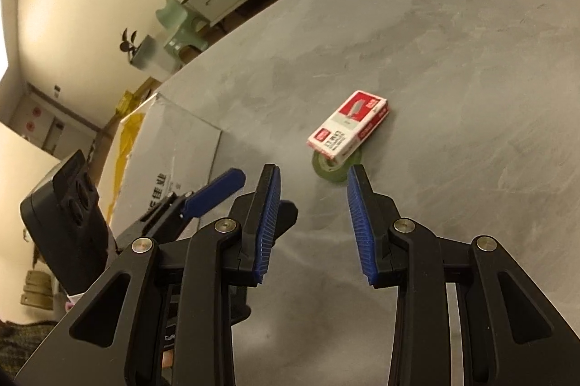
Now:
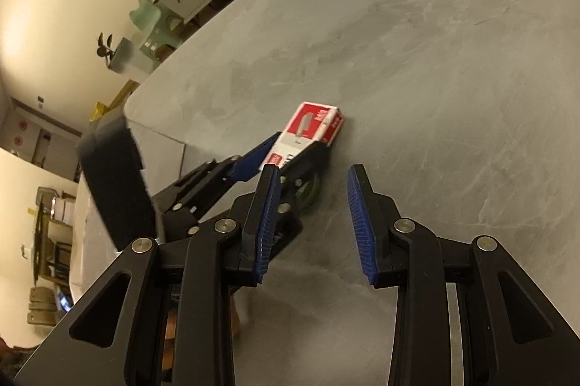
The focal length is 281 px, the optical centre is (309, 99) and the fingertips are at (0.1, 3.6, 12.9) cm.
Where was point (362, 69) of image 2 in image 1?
[399, 66]
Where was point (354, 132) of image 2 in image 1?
[395, 117]
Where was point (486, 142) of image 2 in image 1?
[504, 125]
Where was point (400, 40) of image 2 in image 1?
[432, 42]
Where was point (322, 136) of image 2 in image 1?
[370, 120]
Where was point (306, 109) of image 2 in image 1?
[358, 96]
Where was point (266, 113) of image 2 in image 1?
[308, 101]
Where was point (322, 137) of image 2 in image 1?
[370, 121]
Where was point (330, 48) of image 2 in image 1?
[371, 47]
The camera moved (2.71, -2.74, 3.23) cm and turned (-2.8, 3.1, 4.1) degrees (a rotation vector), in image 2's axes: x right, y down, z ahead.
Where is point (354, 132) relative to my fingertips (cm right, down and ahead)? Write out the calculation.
Match in image 1: (395, 117)
Lens distortion: small
Corrected for the turn = (395, 117) rotated by (2.8, -3.1, -4.1) degrees = (379, 98)
Shift in y = 98 − 132 = -34 px
Pixels from centre = 98 − 99 = -1 px
Depth = (focal length × move down − pixels from centre × move ahead) / shift = (281 × (-2.74) − (-1) × 3.23) / (-34) = (-769.94 − (-3.23)) / (-34) = -766.71 / (-34) = 22.6 cm
Right of the camera = (x − centre x) × depth / focal length = (354 − 309) × 22.6 / 281 = 3.6 cm
Down from the camera = (y − centre y) × depth / focal length = (132 − 99) × 22.6 / 281 = 2.7 cm
From the fingertips = (right, down, depth) − fingertips = (3.6, 2.7, 22.6) − (0.1, 3.6, 12.9) = (3.5, -0.9, 9.7) cm
Between the fingers? no
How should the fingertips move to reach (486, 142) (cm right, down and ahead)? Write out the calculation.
Match in image 1: (504, 125)
Lens distortion: too large to triangulate
Estimated depth ≈ 15.4 cm
Right of the camera ≈ 11.4 cm
Down from the camera ≈ 2.8 cm
From the fingertips = (right, down, depth) − fingertips = (11.4, 2.8, 15.4) − (0.1, 3.6, 12.9) = (11.3, -0.8, 2.5) cm
Between the fingers? no
